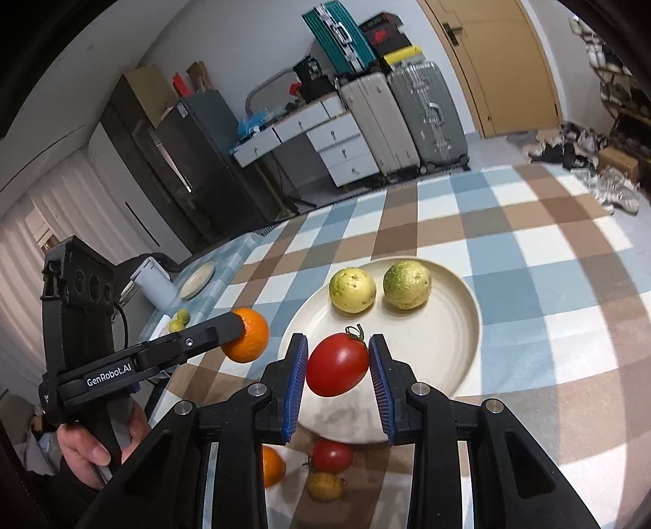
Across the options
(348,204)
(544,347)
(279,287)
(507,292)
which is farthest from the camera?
(348,204)

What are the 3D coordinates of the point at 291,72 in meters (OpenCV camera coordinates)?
(-0.369, -1.698, 1.481)

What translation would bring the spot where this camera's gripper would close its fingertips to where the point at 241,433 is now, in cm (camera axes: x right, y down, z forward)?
(-2.7, 0.5, -7.4)

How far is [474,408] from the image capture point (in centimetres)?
6.7

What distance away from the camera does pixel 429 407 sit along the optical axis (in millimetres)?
65

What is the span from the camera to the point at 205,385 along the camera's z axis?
0.942ft

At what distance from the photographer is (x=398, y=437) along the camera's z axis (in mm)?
62

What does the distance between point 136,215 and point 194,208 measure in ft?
3.399

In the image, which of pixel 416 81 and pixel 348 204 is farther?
pixel 416 81

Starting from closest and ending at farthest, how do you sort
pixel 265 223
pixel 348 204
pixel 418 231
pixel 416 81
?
pixel 418 231 → pixel 348 204 → pixel 416 81 → pixel 265 223

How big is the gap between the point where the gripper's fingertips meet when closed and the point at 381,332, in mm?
106

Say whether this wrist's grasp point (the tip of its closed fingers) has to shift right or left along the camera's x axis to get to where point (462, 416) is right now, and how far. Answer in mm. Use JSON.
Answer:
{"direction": "right", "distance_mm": 39}

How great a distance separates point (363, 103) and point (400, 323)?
1717 millimetres

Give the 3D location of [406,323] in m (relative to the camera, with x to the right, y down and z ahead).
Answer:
(0.063, 0.039, 0.220)

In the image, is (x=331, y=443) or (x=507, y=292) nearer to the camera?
(x=331, y=443)

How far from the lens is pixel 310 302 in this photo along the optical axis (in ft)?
0.895

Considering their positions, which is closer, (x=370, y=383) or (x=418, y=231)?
(x=370, y=383)

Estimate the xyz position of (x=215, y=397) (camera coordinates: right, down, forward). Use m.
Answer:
(-0.153, 0.146, 0.263)

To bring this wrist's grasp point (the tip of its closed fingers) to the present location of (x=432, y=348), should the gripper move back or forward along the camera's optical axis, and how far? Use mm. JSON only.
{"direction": "forward", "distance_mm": 60}

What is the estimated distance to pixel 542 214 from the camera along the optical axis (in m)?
0.224

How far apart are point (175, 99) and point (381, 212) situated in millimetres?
2593

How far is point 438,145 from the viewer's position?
1421 mm

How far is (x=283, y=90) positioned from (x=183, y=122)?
874mm

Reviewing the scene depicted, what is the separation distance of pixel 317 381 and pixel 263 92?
235.0 centimetres

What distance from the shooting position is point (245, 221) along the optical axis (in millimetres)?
2054

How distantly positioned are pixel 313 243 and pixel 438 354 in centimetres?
30.7

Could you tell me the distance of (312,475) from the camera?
137 mm
